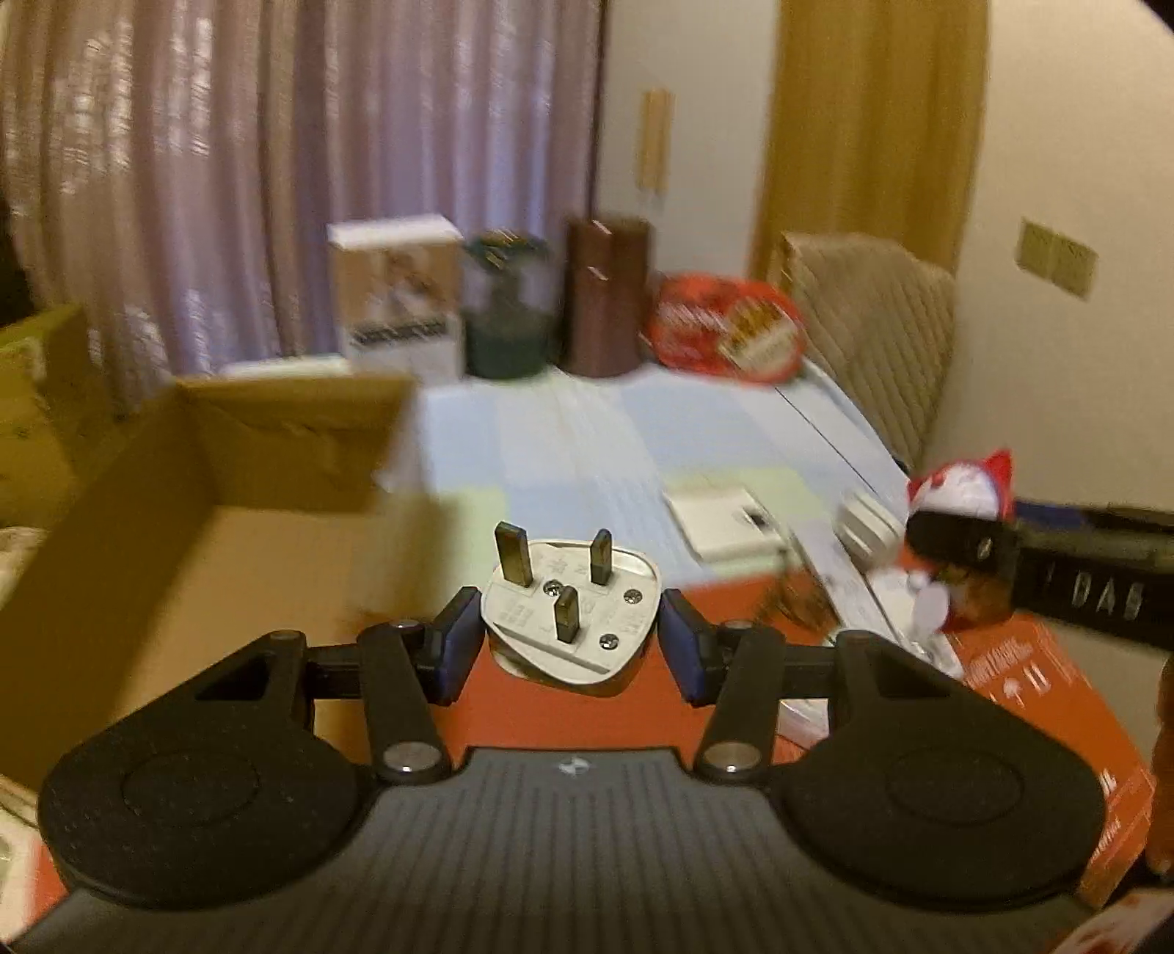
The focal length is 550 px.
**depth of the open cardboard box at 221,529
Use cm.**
Roughly 39.2 centimetres

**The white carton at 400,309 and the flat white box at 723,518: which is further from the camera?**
The white carton

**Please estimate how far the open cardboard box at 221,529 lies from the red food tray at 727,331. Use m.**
Roughly 0.605 metres

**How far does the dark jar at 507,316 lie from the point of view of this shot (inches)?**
Roughly 23.7 inches

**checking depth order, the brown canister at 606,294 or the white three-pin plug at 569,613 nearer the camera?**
The white three-pin plug

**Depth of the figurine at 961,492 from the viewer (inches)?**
Roughly 6.0 inches

